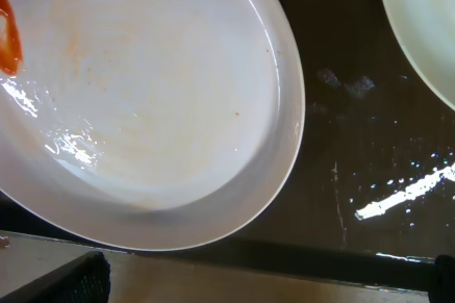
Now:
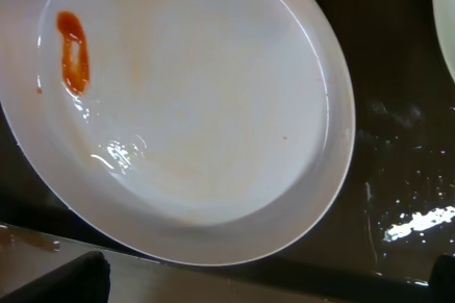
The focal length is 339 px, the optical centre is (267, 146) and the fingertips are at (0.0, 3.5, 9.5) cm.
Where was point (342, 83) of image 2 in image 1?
[290, 53]
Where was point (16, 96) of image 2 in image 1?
out of view
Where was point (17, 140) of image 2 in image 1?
out of view
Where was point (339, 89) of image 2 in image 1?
[288, 59]
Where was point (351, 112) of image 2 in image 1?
[300, 83]
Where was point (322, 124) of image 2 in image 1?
[273, 97]
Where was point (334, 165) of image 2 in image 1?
[287, 139]
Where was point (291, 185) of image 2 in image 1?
[248, 163]
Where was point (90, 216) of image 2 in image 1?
[37, 207]
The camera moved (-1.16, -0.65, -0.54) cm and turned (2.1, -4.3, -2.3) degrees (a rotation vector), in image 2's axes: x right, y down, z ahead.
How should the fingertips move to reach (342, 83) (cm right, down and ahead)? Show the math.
Same point in image 1: (290, 53)
Lens distortion: small
With the camera's turn undone = (290, 53) rotated by (-2.1, 4.3, 2.3) degrees = (319, 67)
Parallax in x = 319 - 342 = -23 px
Pixels from centre = 319 - 267 = 52 px
Depth = (focal length * move right - pixels from centre * move ahead) / parallax = (339 * (-1.16) - 52 * (-0.54)) / (-23) = (-393.24 - (-28.08)) / (-23) = -365.16 / (-23) = 15.9 cm
Right of the camera = (x - centre x) * depth / focal length = (342 - 267) * 15.9 / 339 = 3.5 cm
Down from the camera = (y - centre y) * depth / focal length = (83 - 146) * 15.9 / 339 = -3.0 cm
From the fingertips = (right, down, depth) - fingertips = (3.5, -3.0, 15.9) - (0.0, 3.5, 9.5) = (3.5, -6.5, 6.4) cm
Between the fingers? no
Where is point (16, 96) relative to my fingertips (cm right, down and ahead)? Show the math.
Same point in image 1: out of view, so can't triangulate
Estimated depth ~ 20.4 cm
Right of the camera ~ -15.3 cm
Down from the camera ~ -3.1 cm
From the fingertips = (right, down, depth) - fingertips = (-15.3, -3.1, 20.4) - (0.0, 3.5, 9.5) = (-15.3, -6.6, 10.9) cm
Between the fingers? no
